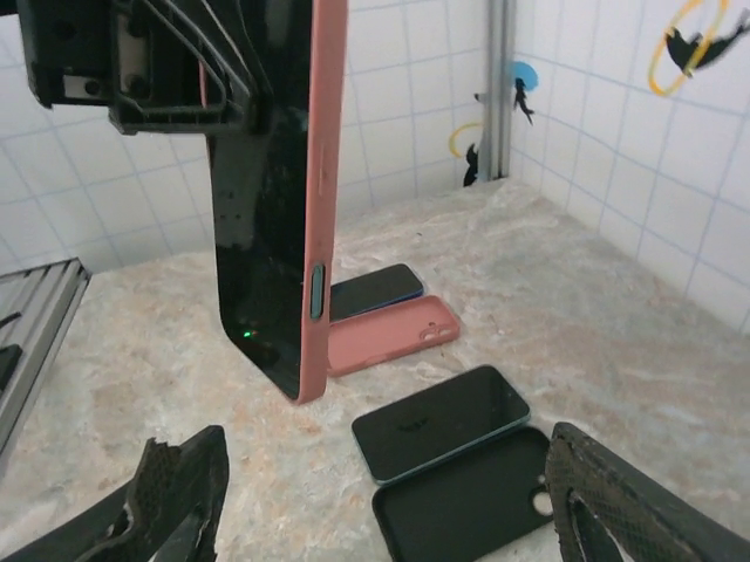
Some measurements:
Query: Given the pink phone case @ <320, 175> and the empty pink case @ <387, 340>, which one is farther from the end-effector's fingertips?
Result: empty pink case
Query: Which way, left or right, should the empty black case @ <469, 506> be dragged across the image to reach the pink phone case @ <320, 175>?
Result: left
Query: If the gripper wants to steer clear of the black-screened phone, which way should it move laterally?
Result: left
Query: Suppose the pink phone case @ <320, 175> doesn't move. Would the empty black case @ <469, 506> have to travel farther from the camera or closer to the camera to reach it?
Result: closer
